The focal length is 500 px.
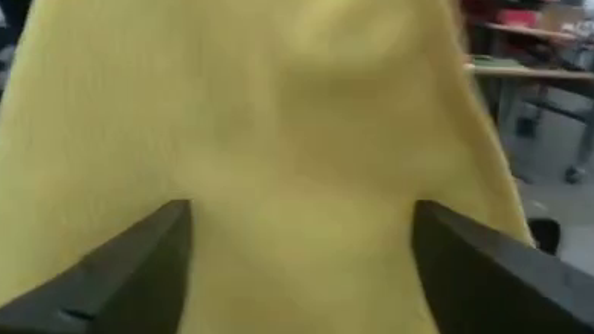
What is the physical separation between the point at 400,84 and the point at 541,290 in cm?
5.3

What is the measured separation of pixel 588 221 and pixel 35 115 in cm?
315.3

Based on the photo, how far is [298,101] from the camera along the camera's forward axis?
0.111 m

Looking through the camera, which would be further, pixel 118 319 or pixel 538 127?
pixel 538 127

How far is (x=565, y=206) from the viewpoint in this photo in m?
2.941

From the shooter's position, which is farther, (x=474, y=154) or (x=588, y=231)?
(x=588, y=231)

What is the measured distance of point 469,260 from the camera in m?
0.086

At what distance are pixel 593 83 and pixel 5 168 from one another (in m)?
3.655

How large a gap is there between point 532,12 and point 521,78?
0.997 metres

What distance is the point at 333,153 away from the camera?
0.112 metres

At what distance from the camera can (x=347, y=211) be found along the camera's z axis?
11.1 centimetres

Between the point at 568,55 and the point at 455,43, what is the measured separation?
146.90 inches

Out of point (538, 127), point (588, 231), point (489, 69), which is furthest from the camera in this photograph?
point (538, 127)

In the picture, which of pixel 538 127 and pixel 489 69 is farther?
pixel 538 127

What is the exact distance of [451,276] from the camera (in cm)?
9.1

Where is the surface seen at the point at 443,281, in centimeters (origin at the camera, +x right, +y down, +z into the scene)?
(2.6, 2.1, 9.3)

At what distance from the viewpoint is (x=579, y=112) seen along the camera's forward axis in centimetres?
341.5

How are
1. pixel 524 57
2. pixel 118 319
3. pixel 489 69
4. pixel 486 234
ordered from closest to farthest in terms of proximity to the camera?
pixel 118 319 → pixel 486 234 → pixel 489 69 → pixel 524 57

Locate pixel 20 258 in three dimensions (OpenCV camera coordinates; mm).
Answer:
(-59, 20, 103)

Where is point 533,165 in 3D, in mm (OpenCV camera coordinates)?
(1619, -16, 3543)

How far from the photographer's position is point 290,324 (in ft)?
0.360

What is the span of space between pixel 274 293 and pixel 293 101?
0.042 metres

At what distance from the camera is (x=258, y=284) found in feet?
0.358
